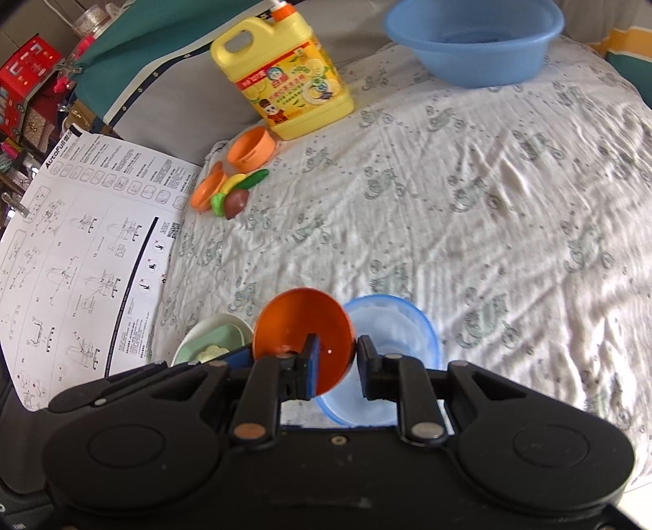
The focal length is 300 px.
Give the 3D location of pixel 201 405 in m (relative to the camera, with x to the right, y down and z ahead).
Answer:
(-0.033, 0.033, 0.063)

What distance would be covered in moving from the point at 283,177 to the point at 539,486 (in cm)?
47.2

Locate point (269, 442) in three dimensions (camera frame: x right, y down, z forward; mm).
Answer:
(-14, 35, 53)

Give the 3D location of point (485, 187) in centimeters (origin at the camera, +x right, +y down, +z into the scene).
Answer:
(15.2, -8.4, 27.7)

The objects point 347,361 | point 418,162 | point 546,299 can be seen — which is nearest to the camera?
point 347,361

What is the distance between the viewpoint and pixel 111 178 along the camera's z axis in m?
0.58

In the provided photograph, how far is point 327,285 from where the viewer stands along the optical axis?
31.7cm

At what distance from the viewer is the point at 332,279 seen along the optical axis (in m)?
0.32

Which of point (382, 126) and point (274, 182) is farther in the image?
point (274, 182)

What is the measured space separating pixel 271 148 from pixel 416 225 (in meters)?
0.32

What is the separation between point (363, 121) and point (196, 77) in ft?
1.36

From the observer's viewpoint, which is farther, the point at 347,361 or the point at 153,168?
the point at 153,168

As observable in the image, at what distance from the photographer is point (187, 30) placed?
17.15 inches

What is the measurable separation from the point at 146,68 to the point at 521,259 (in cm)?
78.7

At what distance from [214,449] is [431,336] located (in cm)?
17.7

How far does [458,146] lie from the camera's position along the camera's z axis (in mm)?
317

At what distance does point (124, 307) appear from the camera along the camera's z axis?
49.3 cm

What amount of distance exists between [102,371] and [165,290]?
21.4cm

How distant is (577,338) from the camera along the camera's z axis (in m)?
0.18

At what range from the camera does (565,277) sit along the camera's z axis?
200 mm

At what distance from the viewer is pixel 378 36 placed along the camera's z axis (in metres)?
0.43

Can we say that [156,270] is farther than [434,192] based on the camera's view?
Yes

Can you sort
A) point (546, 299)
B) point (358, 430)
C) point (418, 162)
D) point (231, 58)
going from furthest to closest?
point (231, 58)
point (418, 162)
point (546, 299)
point (358, 430)
